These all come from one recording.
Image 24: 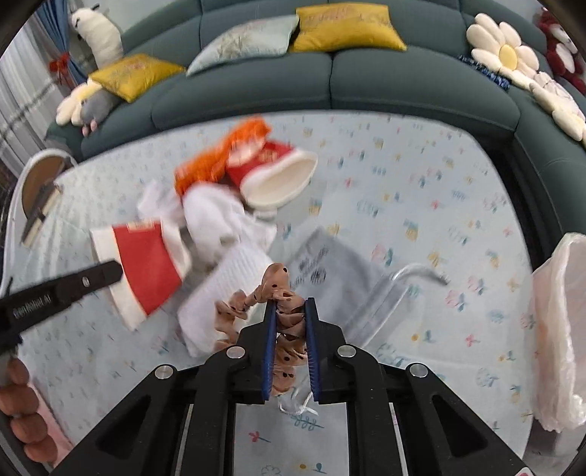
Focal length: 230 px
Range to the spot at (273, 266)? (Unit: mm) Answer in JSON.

{"value_mm": 128}

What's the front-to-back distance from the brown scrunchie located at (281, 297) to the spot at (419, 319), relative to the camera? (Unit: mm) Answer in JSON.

{"value_mm": 44}

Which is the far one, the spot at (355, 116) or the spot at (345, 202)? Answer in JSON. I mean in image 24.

{"value": "spot at (355, 116)"}

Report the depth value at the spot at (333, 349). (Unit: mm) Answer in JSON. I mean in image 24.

{"value_mm": 81}

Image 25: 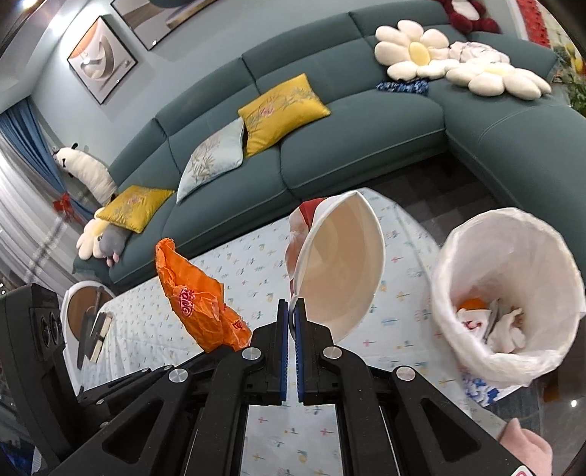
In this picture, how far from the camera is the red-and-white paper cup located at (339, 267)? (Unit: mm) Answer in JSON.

{"value_mm": 155}

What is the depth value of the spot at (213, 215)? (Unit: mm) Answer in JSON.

{"value_mm": 971}

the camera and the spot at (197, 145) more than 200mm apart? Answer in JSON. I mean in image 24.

{"value": true}

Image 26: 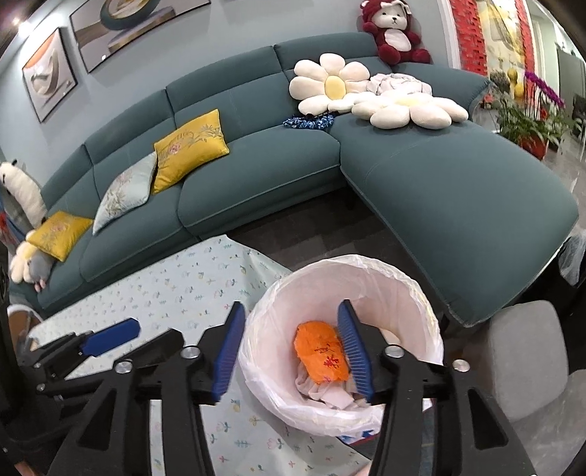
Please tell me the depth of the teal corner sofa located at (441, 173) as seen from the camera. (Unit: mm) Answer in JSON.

{"value_mm": 524}

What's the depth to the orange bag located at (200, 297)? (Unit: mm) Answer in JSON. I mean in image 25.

{"value_mm": 129}

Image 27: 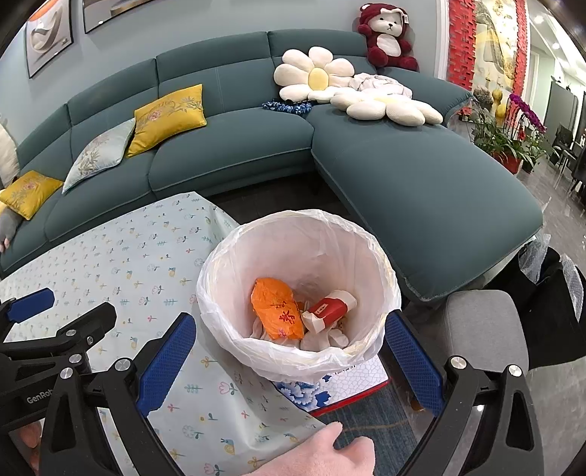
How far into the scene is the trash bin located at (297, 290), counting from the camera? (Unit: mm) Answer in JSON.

{"value_mm": 492}

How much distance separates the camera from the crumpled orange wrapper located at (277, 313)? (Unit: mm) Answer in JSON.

{"value_mm": 391}

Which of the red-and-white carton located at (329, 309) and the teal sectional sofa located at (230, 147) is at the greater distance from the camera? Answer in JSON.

{"value": "teal sectional sofa"}

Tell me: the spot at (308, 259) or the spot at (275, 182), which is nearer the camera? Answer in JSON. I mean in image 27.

{"value": "spot at (308, 259)"}

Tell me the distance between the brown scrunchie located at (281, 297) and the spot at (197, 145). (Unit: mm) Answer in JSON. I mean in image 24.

{"value_mm": 329}

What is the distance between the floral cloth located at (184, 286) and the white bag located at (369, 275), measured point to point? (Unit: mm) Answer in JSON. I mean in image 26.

{"value_mm": 360}

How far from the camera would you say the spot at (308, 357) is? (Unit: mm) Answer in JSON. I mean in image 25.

{"value_mm": 77}

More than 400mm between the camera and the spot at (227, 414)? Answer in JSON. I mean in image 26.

{"value": false}

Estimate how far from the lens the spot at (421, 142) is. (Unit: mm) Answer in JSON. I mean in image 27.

{"value_mm": 676}

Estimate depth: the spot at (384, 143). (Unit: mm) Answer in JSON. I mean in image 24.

{"value_mm": 275}

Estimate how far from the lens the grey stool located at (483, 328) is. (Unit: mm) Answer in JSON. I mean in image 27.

{"value_mm": 385}

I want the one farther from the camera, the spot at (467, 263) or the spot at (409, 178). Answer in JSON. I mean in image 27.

{"value": "spot at (409, 178)"}

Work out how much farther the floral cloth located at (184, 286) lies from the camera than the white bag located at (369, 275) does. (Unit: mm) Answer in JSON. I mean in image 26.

{"value_mm": 98}

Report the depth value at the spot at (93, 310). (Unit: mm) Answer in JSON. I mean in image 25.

{"value_mm": 1061}

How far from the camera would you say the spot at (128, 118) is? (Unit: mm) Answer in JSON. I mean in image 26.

{"value_mm": 1079}

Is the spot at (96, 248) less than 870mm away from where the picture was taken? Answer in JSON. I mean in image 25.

{"value": false}

